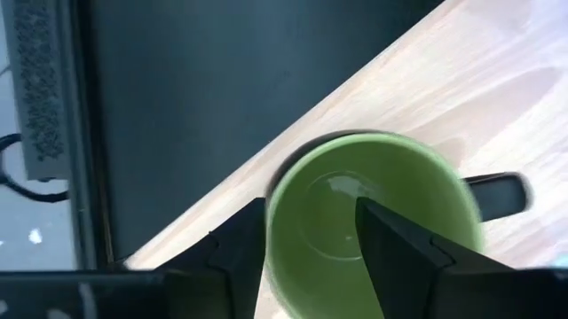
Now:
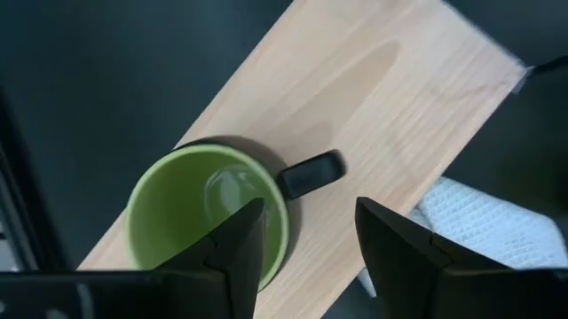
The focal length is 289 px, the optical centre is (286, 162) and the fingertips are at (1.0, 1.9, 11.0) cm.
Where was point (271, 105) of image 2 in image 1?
[396, 111]
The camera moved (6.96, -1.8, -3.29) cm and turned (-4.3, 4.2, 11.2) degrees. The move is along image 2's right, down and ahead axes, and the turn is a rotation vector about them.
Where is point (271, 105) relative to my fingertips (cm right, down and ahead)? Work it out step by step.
Same point in image 1: (396, 111)
Lens distortion: small
With the camera's turn undone = (396, 111) rotated by (4.3, -4.2, -11.2) degrees = (360, 71)
Parallax in x = 360 - 271 = 89 px
Pixels from centre = 360 - 286 = 74 px
Depth = (focal length * move right - pixels from centre * move ahead) / parallax = (289 * 6.96 - 74 * (-3.29)) / 89 = (2011.44 - (-243.46)) / 89 = 2254.9 / 89 = 25.3 cm
Right of the camera = (x - centre x) * depth / focal length = (271 - 286) * 25.3 / 289 = -1.3 cm
Down from the camera = (y - centre y) * depth / focal length = (105 - 162) * 25.3 / 289 = -5.0 cm
From the fingertips = (right, down, depth) - fingertips = (-1.3, -5.0, 25.3) - (1.0, 1.9, 11.0) = (-2.3, -6.9, 14.3) cm
Is that point where the fingertips would close? no
